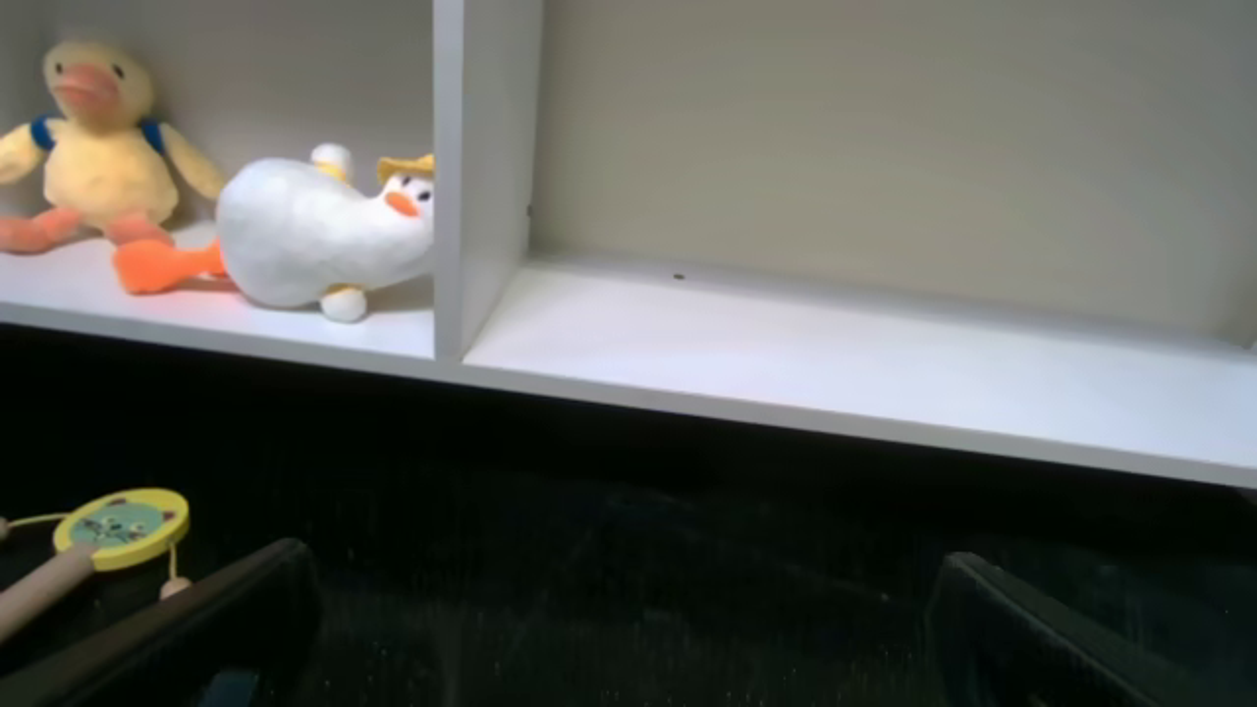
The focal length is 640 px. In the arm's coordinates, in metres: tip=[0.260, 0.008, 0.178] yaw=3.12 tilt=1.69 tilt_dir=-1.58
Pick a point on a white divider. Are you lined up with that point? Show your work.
White divider: at (499, 140)
Spot straight below the gripper: below the picture
Gap right in the picture ≈ -0.088 m
Gap up in the picture ≈ 0.274 m
Picture right, in the arm's axes = (cos(yaw), sin(yaw)) = (cos(3.12), sin(3.12)) = (-1.000, 0.022)
Picture up, in the arm's axes = (-sin(yaw), cos(yaw)) = (-0.022, -1.000)
Move = gap right × picture right + gap up × picture up = -0.088 × (-1.000, 0.022) + 0.274 × (-0.022, -1.000) = (0.082, -0.276) m
Goal = tip + move = (0.260, 0.008) + (0.082, -0.276) = (0.342, -0.268) m
Length of the move = √(0.082² + (-0.276)²) = 0.288 m
Lined up (within 0.02 m)? 0.288 ≥ 0.02, so no
